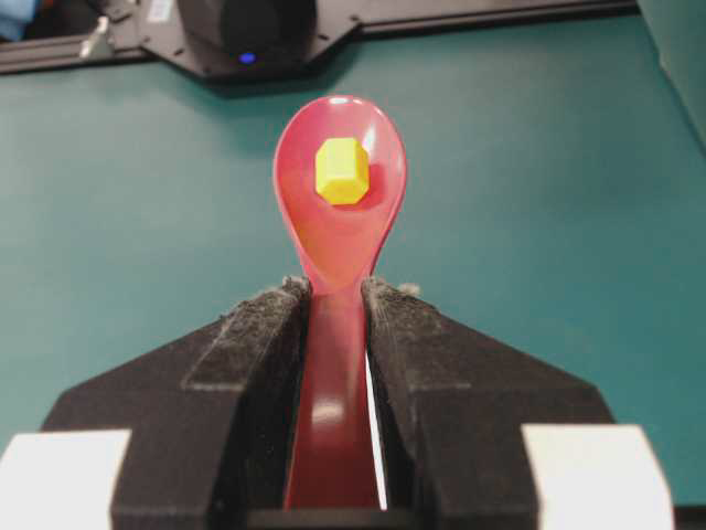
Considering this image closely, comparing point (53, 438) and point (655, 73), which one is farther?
point (655, 73)

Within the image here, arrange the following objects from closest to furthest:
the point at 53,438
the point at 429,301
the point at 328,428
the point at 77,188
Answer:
the point at 53,438
the point at 328,428
the point at 429,301
the point at 77,188

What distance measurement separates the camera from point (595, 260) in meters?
0.504

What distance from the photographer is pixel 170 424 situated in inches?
3.13

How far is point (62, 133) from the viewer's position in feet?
1.984

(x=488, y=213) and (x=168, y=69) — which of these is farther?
(x=168, y=69)

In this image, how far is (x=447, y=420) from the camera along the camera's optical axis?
8.0 centimetres

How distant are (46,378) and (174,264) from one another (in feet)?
0.375

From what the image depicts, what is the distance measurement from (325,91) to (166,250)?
0.695 feet

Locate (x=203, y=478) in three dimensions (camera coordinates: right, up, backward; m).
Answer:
(-0.015, -0.021, -0.076)

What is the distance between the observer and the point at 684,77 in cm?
60.4

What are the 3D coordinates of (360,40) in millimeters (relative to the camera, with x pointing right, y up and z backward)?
(11, 220, -672)

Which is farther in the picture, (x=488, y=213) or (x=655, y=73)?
(x=655, y=73)

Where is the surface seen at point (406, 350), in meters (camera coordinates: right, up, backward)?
(0.008, -0.011, -0.102)

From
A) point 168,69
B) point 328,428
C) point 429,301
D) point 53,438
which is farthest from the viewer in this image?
point 168,69

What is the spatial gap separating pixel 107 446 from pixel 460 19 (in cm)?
66.4

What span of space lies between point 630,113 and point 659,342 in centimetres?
22.9

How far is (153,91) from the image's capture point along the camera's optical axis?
0.636 meters

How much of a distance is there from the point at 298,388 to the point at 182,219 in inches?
16.80

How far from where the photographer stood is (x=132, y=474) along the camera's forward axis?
76 millimetres

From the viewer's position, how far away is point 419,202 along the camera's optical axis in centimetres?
54.3

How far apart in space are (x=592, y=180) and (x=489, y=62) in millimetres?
164

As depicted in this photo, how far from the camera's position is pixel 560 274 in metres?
0.496
